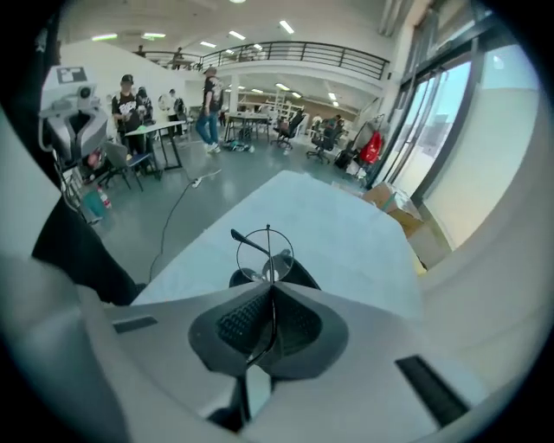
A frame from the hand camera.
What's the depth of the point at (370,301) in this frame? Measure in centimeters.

21.8 cm

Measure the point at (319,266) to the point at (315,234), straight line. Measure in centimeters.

9.0 cm

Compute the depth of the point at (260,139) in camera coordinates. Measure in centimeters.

364.1 cm

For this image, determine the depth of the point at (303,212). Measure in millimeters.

393 mm

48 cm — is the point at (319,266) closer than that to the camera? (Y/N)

Y

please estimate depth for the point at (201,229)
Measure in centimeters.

115.2 cm

